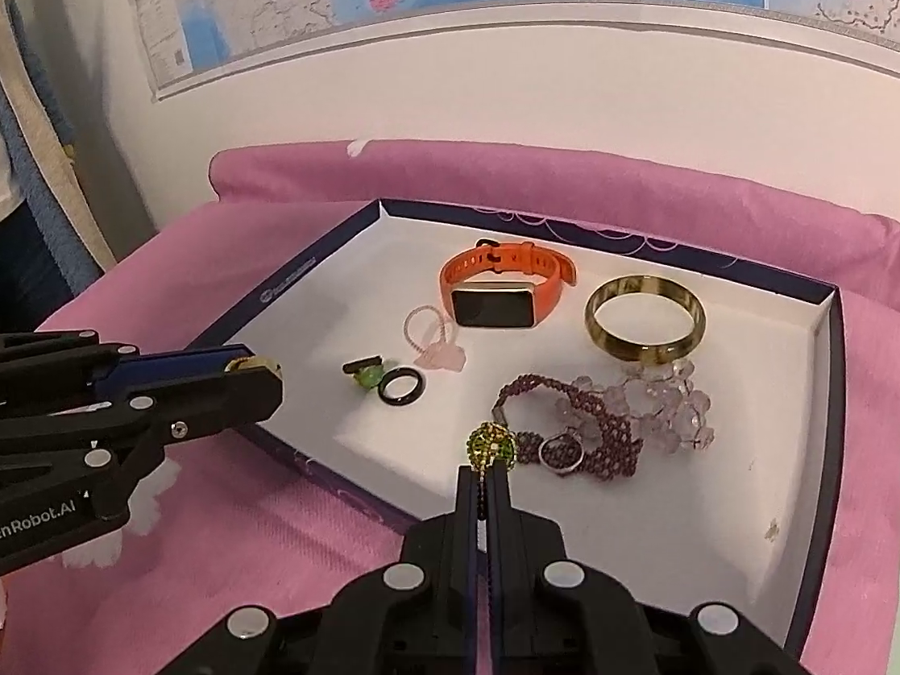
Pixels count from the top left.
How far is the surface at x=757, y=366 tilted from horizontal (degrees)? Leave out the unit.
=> 0
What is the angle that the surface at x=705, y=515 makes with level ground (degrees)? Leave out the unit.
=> 0
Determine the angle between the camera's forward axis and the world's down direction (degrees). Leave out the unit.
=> 50
